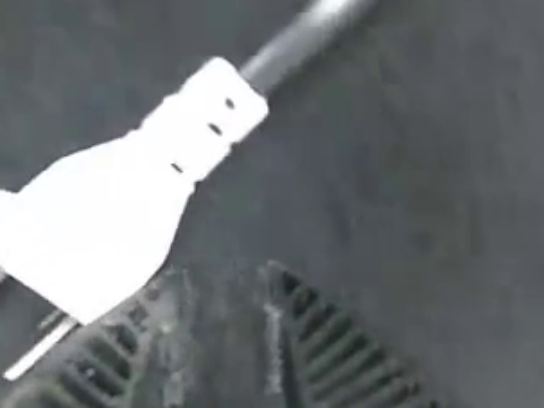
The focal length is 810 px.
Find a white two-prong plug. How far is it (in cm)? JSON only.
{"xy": [87, 234], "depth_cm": 11.7}
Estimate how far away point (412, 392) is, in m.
0.100
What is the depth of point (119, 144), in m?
0.116
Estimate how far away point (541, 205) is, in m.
0.147
